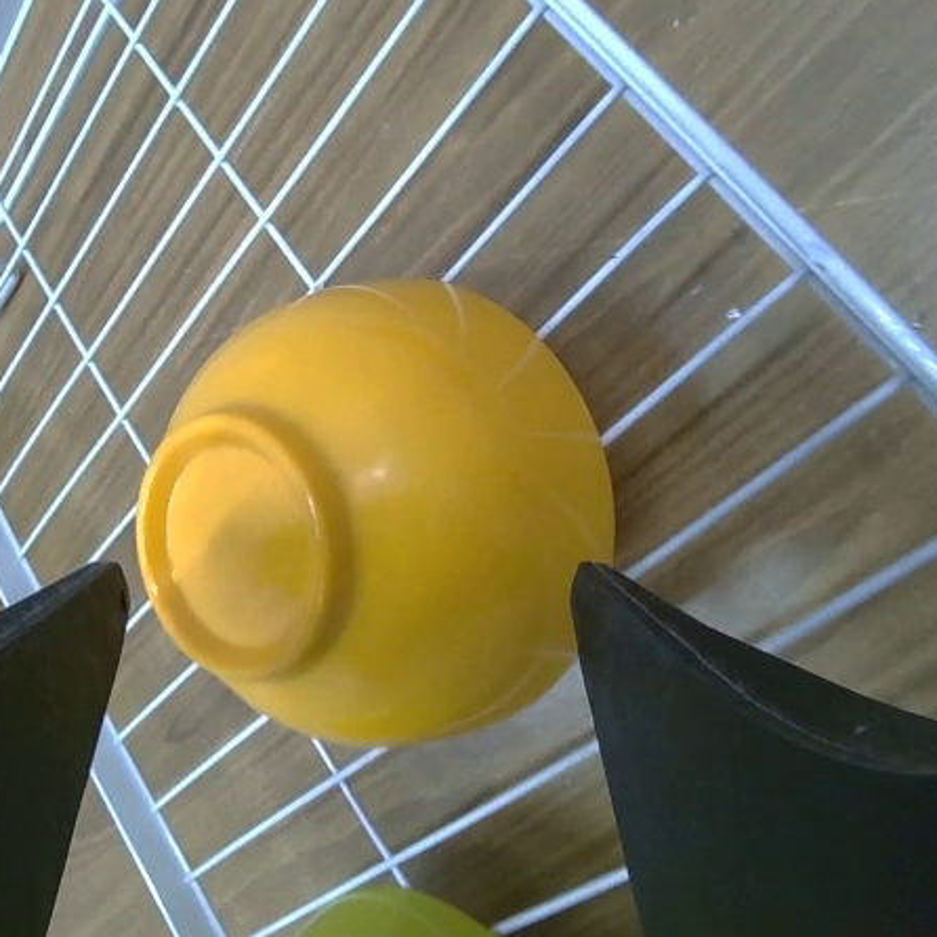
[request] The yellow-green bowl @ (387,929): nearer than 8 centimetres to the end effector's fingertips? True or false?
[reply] false
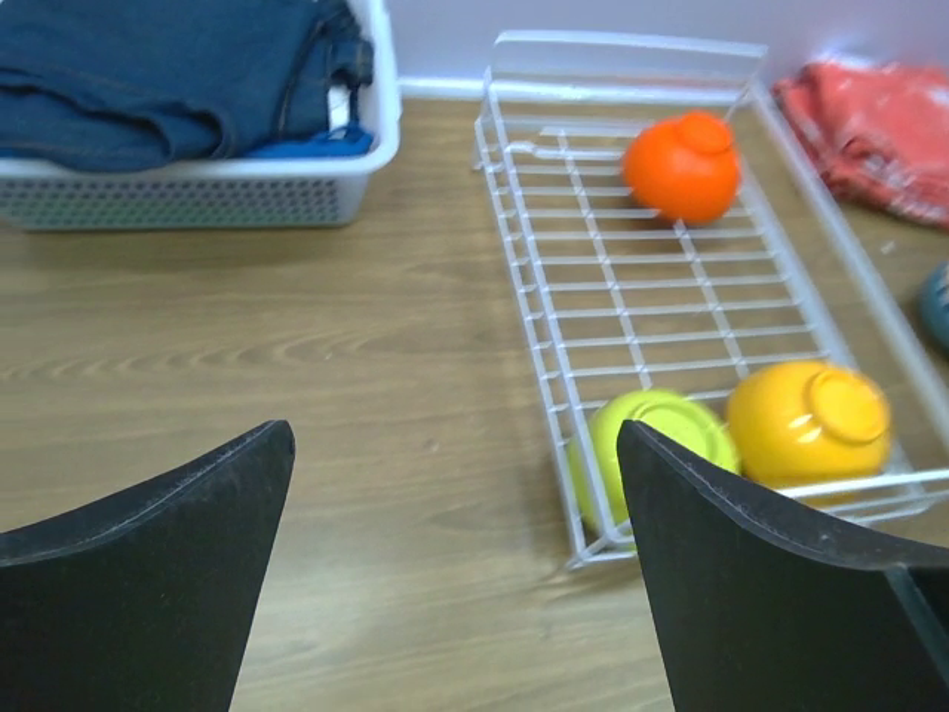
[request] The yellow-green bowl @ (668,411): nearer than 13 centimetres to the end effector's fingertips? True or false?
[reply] false
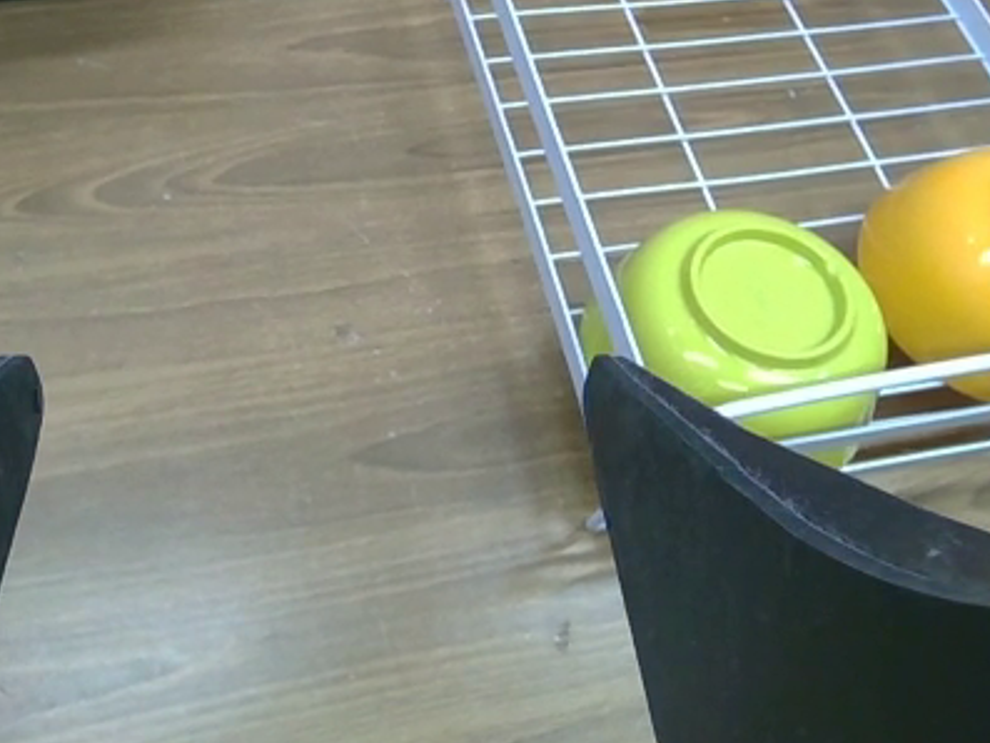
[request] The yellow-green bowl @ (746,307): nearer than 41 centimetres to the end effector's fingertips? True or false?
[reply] true
